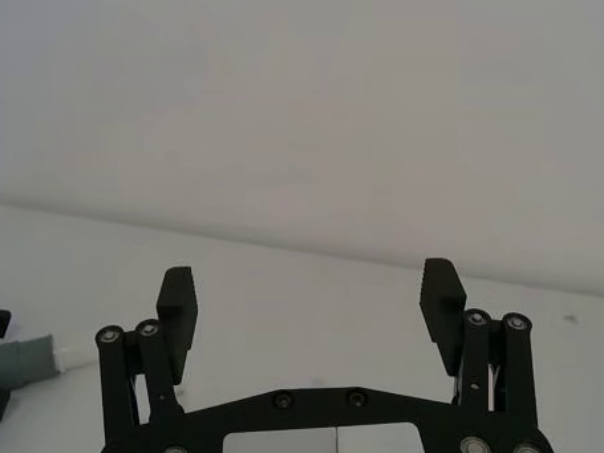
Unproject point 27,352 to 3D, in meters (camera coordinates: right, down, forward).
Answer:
(-0.152, 0.070, 0.284)

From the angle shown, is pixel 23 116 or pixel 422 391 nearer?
pixel 422 391

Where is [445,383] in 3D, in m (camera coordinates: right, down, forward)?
(0.084, 0.092, 0.309)

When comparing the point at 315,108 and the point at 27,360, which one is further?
the point at 315,108

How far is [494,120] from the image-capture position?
374 mm

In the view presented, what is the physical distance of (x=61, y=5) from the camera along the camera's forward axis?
38.7 centimetres

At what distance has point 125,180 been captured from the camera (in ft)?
1.471

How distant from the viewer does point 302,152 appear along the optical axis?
410 millimetres

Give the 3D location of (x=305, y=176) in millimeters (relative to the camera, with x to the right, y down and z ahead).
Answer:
(3, -41, 420)

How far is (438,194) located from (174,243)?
211 mm

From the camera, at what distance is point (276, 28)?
36.7cm

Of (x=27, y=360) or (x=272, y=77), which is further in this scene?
(x=272, y=77)

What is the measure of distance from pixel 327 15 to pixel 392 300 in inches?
7.98

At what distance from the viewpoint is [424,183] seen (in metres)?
0.405

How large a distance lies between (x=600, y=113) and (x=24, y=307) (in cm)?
41.0

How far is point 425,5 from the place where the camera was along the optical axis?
34.5cm

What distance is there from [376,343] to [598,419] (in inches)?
5.21

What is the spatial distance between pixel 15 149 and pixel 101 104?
0.329ft

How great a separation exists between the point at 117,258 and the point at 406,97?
0.799 ft

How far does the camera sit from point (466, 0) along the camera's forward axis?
0.340 meters

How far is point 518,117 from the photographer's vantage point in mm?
371
